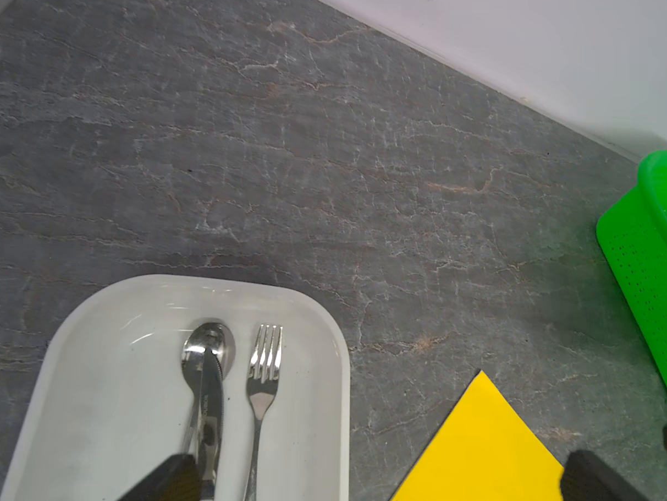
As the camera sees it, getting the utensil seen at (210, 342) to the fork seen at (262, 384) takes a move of 3.5 centimeters right, 3.1 centimeters down and 0.9 centimeters forward.
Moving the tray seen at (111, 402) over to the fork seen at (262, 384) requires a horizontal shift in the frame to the right.
